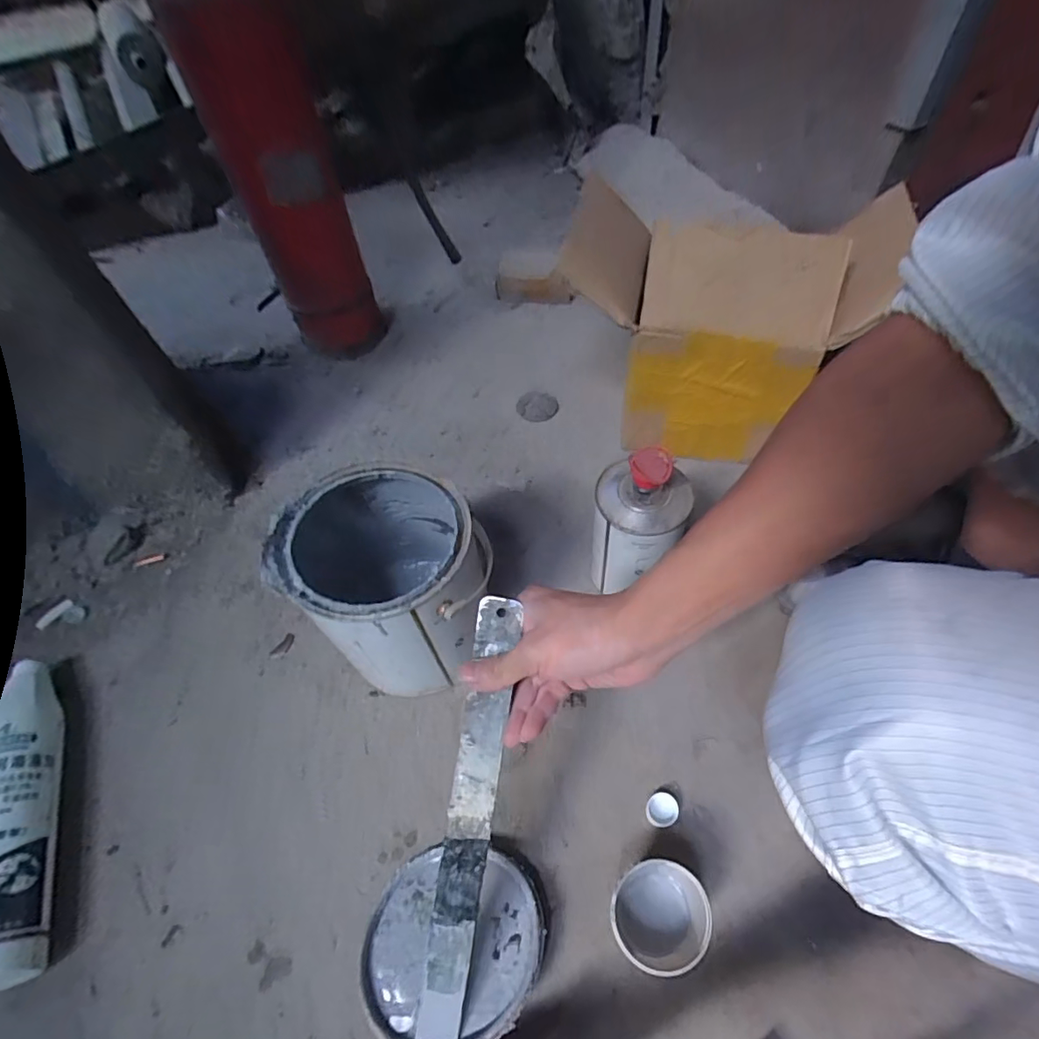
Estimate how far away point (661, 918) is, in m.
0.43
